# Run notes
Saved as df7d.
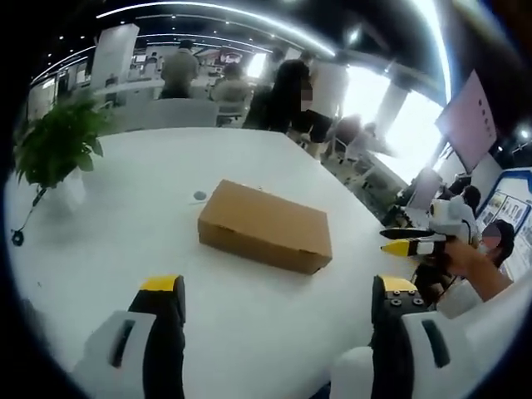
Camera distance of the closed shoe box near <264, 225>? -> 0.38m
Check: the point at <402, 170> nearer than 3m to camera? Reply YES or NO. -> YES
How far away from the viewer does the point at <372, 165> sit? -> 2.22m
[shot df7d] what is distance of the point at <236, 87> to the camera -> 2.02m
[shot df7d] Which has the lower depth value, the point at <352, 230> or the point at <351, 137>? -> The point at <352, 230>
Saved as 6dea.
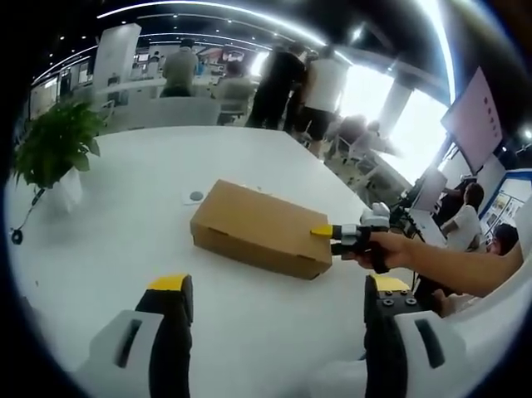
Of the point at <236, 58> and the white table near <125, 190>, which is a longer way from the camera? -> The point at <236, 58>
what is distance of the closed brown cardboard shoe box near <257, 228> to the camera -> 0.35m
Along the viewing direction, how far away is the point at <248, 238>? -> 0.33m
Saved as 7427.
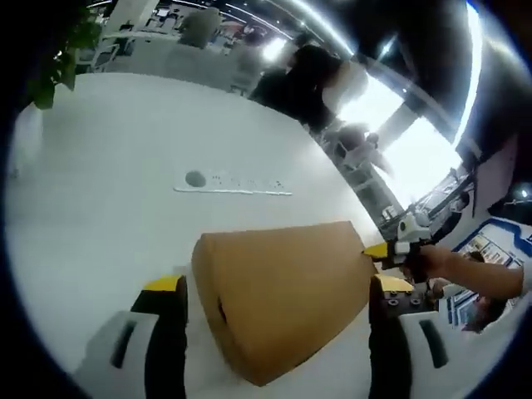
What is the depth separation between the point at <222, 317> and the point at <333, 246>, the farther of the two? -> 0.14m
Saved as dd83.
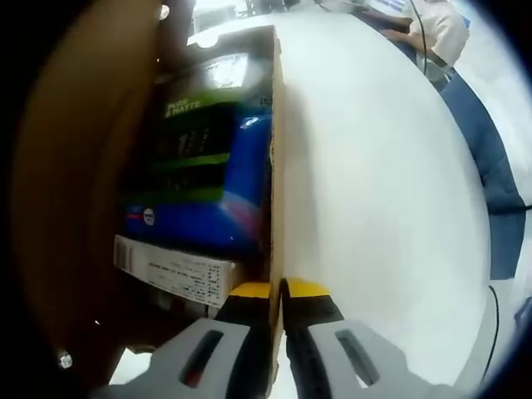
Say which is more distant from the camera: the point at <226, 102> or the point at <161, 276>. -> The point at <226, 102>
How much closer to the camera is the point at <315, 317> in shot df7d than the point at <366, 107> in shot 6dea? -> 3.20m
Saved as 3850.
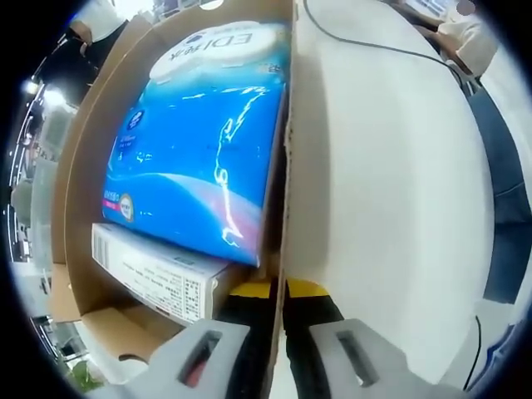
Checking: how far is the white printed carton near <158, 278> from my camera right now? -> 0.07m
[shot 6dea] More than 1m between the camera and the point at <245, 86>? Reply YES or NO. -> YES
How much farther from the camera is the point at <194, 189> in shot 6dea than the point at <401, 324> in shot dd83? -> 0.39m
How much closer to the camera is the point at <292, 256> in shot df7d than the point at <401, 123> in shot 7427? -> 2.97m
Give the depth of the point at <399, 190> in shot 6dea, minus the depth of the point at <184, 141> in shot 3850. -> 1.97m
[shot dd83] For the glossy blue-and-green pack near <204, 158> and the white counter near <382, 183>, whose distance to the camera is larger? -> The white counter
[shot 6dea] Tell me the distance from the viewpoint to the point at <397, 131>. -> 3.38m
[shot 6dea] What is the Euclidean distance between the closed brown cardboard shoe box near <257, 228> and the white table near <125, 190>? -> 0.44m
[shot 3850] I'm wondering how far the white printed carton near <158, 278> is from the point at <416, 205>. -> 0.19m
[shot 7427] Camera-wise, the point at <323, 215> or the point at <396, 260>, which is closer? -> The point at <396, 260>
